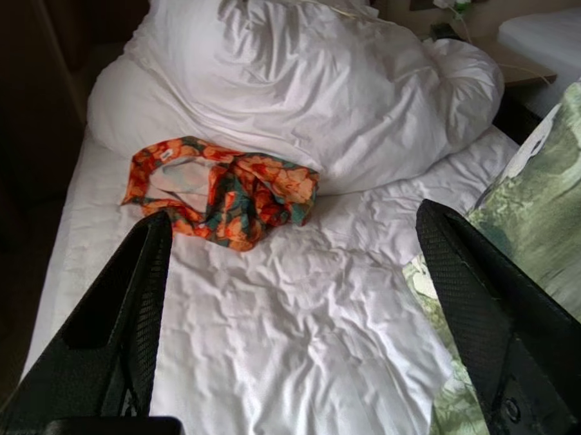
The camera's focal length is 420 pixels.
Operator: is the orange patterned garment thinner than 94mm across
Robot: No
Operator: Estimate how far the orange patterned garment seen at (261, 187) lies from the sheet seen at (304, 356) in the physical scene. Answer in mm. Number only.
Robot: 358
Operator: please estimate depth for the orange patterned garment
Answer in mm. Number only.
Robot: 859
